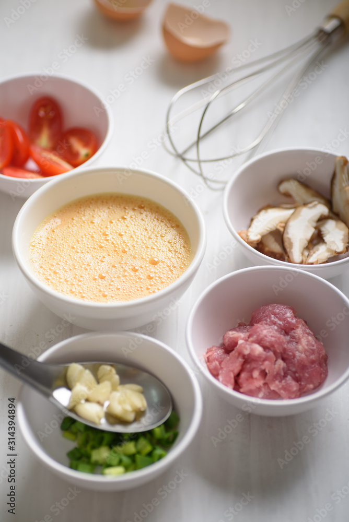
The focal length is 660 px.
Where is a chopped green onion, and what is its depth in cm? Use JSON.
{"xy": [117, 447], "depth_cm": 34.7}
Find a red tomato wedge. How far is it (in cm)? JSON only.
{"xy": [45, 122], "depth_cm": 49.1}
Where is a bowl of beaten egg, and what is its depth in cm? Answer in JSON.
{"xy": [109, 245], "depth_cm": 40.4}
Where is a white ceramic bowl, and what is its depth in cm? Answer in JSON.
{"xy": [99, 186], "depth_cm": 42.3}
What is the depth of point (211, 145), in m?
0.51
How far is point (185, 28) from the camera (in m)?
0.56
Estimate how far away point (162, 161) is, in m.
0.50
